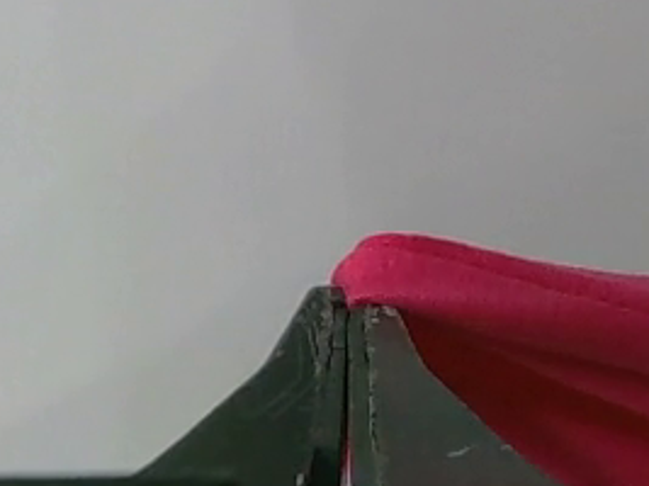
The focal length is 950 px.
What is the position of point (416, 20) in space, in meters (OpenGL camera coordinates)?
(0.066, 0.158, -0.664)

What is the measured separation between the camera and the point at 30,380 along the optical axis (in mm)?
731

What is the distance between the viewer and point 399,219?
28.08 inches

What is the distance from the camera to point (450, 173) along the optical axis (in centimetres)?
70.4

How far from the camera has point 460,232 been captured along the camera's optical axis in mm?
721

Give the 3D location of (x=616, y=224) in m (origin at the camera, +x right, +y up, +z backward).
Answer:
(0.225, 0.014, -0.726)

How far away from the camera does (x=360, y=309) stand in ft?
0.442

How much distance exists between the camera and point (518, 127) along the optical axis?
69.6cm

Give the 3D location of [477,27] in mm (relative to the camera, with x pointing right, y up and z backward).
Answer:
(110, 154, -669)

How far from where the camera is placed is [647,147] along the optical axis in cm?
70.7

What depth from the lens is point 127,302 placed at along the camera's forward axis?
716 mm

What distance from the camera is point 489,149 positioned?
700mm

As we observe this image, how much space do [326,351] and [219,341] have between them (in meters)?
0.624

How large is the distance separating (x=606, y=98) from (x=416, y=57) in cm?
14.6
